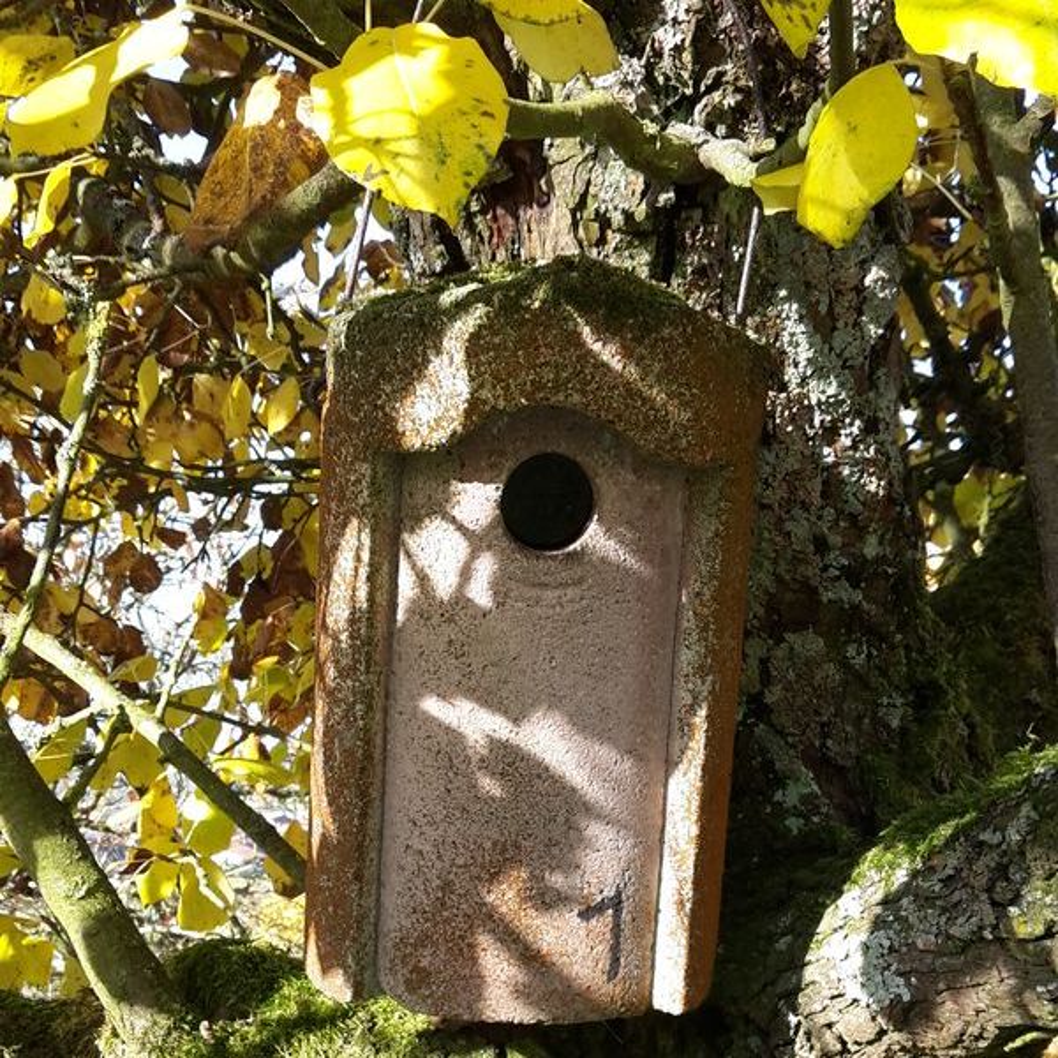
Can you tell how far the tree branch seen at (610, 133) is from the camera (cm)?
71.6 cm
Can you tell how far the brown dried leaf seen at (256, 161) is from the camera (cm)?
70.7 cm
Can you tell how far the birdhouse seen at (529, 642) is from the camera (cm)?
70.6 cm
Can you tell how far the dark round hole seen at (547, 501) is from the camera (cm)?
70.9 cm
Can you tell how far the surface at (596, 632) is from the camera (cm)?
71.0 cm
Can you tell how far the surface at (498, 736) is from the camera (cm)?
71.2 cm
